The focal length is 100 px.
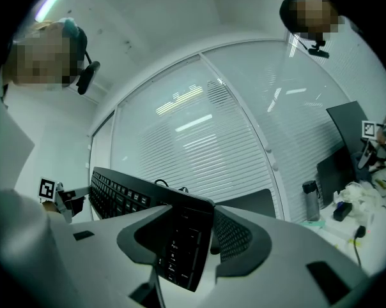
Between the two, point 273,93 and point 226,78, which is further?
point 226,78

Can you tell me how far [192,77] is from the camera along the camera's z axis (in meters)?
0.699

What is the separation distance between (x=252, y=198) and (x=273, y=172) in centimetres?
16.5

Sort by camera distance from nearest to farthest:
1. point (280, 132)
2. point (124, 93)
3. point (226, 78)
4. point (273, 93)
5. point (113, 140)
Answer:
point (280, 132) < point (273, 93) < point (226, 78) < point (113, 140) < point (124, 93)

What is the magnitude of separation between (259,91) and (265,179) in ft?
1.723

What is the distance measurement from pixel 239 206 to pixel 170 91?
93.4 cm

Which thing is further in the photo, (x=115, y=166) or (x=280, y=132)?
(x=115, y=166)

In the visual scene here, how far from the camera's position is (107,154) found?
95.8 cm

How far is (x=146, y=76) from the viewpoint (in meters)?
0.915

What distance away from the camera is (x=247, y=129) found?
0.461 m

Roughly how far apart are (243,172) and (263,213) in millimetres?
208

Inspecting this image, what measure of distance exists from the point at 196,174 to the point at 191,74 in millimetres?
840

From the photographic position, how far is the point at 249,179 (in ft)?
1.336

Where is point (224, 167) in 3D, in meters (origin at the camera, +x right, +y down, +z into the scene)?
(0.153, 0.066, 0.462)

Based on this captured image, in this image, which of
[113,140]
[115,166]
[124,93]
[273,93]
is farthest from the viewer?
[124,93]

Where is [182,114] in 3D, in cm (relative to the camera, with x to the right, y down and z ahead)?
(-6.7, -26.1, 62.5)

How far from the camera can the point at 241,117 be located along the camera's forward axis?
486 millimetres

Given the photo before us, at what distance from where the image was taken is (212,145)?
0.506 meters

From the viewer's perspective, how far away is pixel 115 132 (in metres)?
0.912

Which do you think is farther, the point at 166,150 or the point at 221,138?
the point at 166,150

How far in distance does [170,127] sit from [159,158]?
0.731ft

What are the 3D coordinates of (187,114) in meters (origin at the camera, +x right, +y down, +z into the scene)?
(-0.036, -0.261, 0.614)

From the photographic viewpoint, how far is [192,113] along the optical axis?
60.2cm
